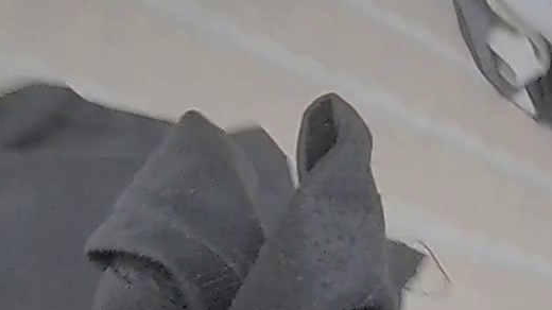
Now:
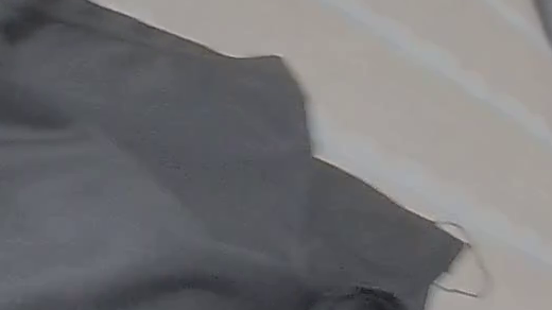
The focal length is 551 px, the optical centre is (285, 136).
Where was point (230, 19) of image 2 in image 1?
[213, 97]
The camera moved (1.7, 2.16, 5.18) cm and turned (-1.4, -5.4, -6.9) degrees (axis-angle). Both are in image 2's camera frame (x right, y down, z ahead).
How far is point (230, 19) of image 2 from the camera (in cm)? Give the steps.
Match in image 1: (213, 97)
Lens distortion: small
Corrected for the turn = (213, 97) rotated by (1.4, 5.4, 6.9) degrees = (271, 79)
Parallax in y = 79 - 19 = 60 px
Pixels from centre = 79 - 136 = -57 px
Depth = (focal length * move down - pixels from centre * move ahead) / parallax = (551 * 2.16 - (-57) * 5.18) / 60 = (1190.16 - (-295.26)) / 60 = 1485.42 / 60 = 24.8 cm
